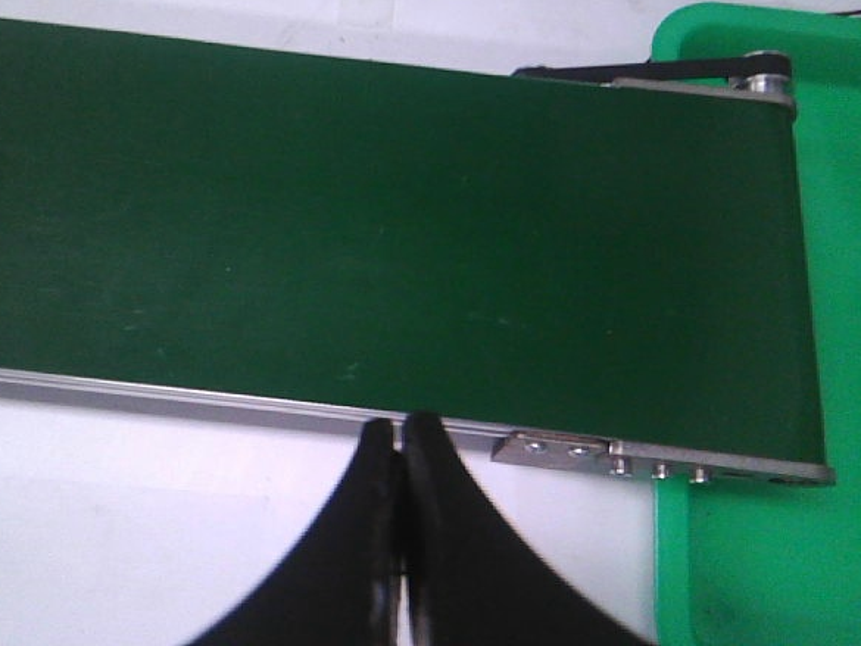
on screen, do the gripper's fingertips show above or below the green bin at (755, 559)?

above

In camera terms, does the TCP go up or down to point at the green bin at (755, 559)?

down

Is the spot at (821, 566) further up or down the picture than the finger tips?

down

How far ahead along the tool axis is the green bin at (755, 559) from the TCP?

15.1 centimeters

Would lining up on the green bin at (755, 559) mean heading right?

yes

